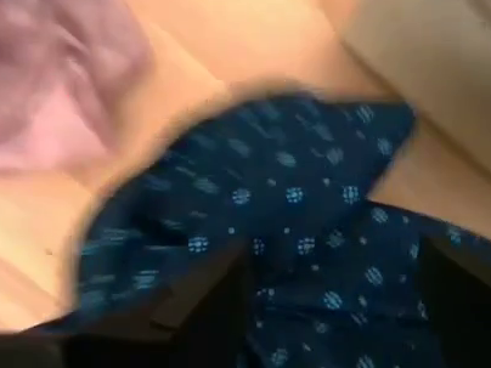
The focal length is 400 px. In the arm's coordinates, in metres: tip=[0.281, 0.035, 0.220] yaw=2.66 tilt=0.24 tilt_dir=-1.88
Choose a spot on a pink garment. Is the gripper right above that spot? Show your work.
Pink garment: at (44, 1)
Going straight down, the gripper lands at: (328, 171)
Gap right in the image ≈ -0.229 m
Gap up in the image ≈ 0.135 m
Image right, in the arm's axes = (cos(yaw), sin(yaw)) = (cos(2.66), sin(2.66)) = (-0.886, 0.463)
Image up, in the arm's axes = (-sin(yaw), cos(yaw)) = (-0.463, -0.886)
Move = gap right × image right + gap up × image up = -0.229 × (-0.886, 0.463) + 0.135 × (-0.463, -0.886) = (0.140, -0.226) m
New position = tip + move = (0.281, 0.035) + (0.140, -0.226) = (0.421, -0.191) m
Length of the move = √(0.140² + (-0.226)²) = 0.266 m
Lined up (within 0.02 m)? 0.266 ≥ 0.02, so no
